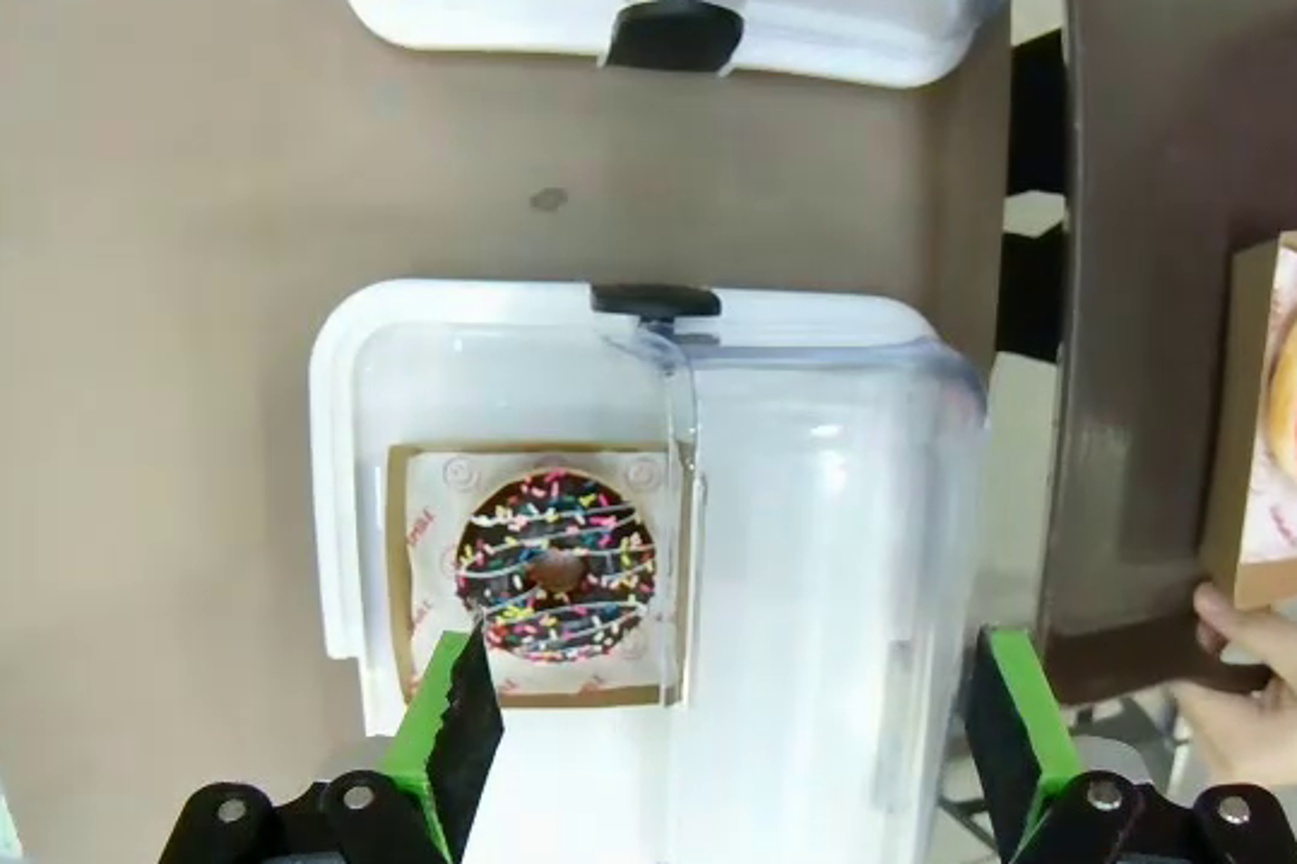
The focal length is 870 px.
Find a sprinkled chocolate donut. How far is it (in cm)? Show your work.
Location: (554, 557)
Endpoints: (458, 565), (653, 565)
Size in pixels = 653 - 458 = 195 px
Actual size ≈ 9.0 cm
Distance from the camera = focal length * actual size / size in pixels = 870 * 9.0 / 195 = 40.2 cm
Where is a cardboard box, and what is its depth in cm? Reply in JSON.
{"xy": [1254, 583], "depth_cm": 29.7}
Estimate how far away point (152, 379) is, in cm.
37.0
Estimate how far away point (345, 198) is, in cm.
37.7
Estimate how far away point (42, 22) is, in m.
0.322
